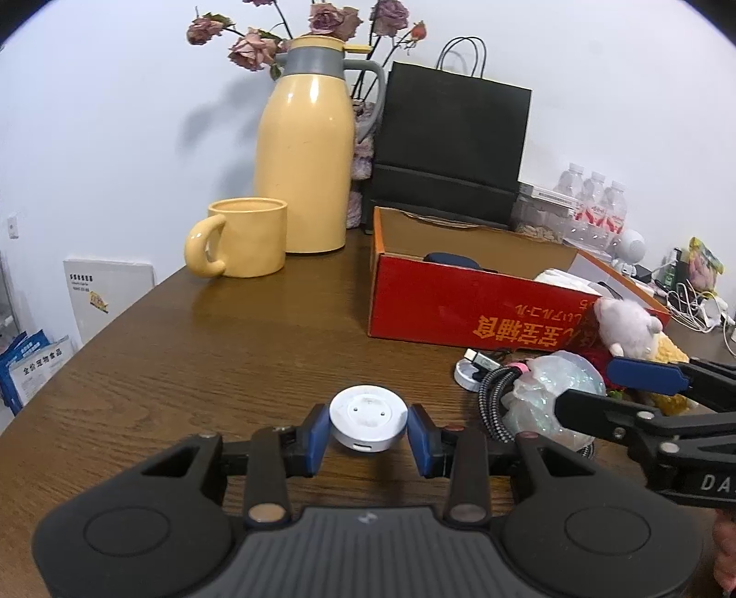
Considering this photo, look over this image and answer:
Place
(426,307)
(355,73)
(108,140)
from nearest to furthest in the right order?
(426,307) → (355,73) → (108,140)

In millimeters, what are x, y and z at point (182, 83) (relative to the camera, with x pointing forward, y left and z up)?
(539, 426, 568)

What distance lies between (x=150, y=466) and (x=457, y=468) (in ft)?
0.263

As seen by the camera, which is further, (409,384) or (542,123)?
(542,123)

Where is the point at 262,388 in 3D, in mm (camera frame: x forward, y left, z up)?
(211, 68, -36)

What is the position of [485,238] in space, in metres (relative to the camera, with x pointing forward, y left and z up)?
(0.452, -0.166, 0.133)

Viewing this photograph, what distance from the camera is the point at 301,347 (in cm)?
25.8

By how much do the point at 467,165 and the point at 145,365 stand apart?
0.551 metres

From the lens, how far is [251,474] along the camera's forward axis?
0.241 feet

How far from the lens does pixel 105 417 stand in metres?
0.160

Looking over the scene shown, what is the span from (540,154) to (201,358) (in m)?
0.721

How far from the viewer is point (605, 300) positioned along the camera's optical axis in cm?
23.1

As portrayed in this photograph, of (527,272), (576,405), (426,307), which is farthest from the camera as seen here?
(527,272)

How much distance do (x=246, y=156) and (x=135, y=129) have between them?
34.3 cm

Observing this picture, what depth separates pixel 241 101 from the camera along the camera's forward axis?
1.864 ft

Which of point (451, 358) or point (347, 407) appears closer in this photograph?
point (347, 407)

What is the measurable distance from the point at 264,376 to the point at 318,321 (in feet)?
0.288

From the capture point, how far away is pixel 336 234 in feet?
1.522

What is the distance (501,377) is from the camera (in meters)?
0.195

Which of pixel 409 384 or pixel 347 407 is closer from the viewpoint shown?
pixel 347 407

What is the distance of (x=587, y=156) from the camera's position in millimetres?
568

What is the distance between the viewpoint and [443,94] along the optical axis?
0.470m

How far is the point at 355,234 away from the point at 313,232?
14.8 centimetres
